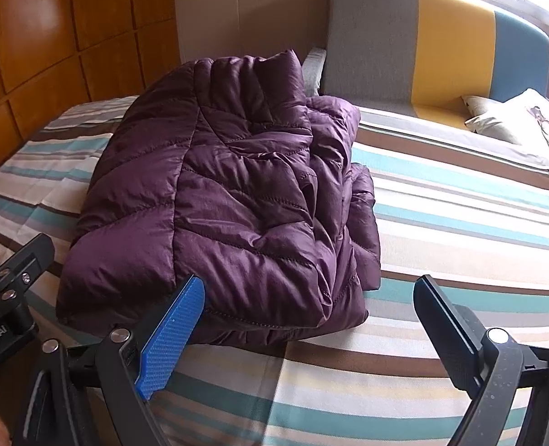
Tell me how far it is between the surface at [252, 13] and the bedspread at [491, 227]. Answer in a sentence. The estimated distance from the bedspread at [491, 227] to the surface at [252, 13] is 56.7 inches.
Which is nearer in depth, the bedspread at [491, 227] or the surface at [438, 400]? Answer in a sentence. Of the bedspread at [491, 227] and the surface at [438, 400], the shallower in depth is the surface at [438, 400].
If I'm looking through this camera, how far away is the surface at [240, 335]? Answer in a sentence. The camera's distance to the surface at [240, 335] comes out to 7.3 inches.
